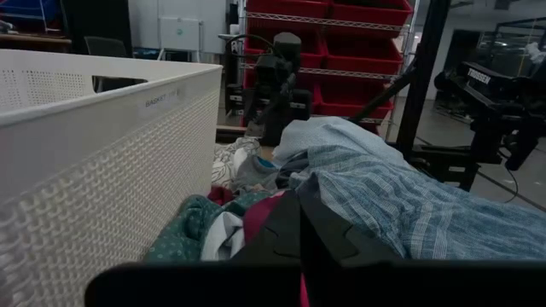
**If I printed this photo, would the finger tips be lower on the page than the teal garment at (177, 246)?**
no

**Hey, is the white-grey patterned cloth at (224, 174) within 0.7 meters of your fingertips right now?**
yes

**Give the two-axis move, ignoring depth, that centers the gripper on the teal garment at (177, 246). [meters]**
left: 0.079 meters; down: 0.070 meters

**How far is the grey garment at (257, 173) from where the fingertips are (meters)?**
0.342 meters

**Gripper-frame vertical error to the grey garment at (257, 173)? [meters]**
down: 0.125 meters

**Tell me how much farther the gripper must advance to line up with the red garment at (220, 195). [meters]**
0.250 meters

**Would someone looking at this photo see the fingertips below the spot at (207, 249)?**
no

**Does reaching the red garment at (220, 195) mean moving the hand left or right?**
left

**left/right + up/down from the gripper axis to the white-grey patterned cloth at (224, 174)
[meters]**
left: 0.094 meters; down: 0.128 meters

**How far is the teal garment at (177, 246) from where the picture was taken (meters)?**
0.192 meters

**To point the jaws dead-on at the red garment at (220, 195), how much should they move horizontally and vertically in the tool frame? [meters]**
left: 0.088 meters; down: 0.131 meters

